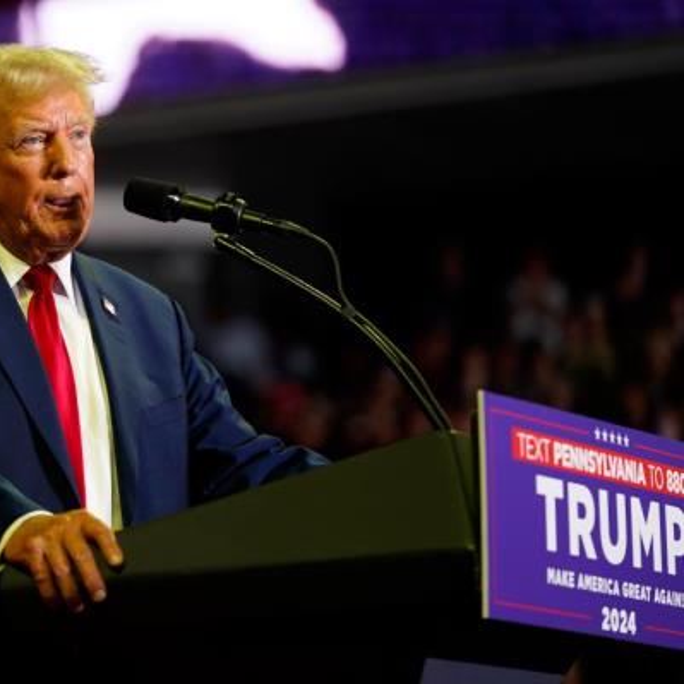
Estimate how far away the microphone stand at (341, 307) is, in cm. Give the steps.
Edges: (215, 231), (452, 430)
True size across the view ≈ 32.1 cm
Size in the image = sqrt((452 - 215)^2 + (430 - 231)^2) = 309 px
Focal length ≈ 6870 px
Distance from the camera = focal length * true size / size in the image = 6870 * 32.1 / 309 = 713.7 cm
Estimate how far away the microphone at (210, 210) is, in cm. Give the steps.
Edges: (123, 194), (297, 225)
True size across the view ≈ 18.6 cm
Size in the image = sqrt((297 - 123)^2 + (225 - 194)^2) = 177 px
Distance from the camera = focal length * true size / size in the image = 6870 * 18.6 / 177 = 721.9 cm
